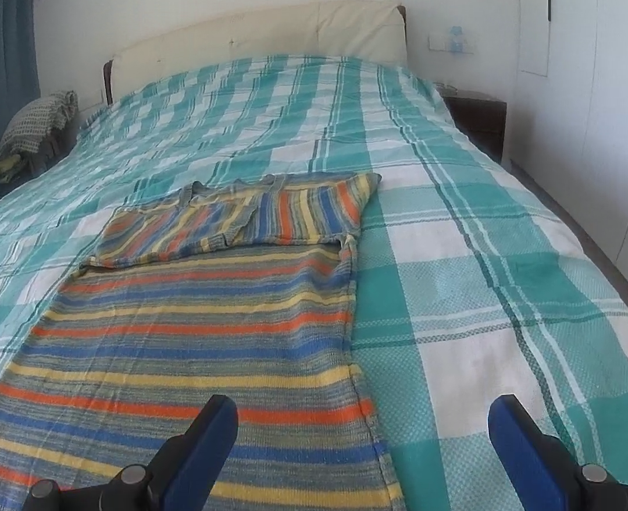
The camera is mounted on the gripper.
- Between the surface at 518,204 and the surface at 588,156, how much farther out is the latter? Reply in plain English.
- Just about 25.5 inches.
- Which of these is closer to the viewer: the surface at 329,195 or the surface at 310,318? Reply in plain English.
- I'd say the surface at 310,318.
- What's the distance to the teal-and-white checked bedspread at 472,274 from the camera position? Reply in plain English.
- That's 11.5 inches.
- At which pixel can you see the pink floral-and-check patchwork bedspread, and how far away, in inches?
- There isn't a pink floral-and-check patchwork bedspread in this view.
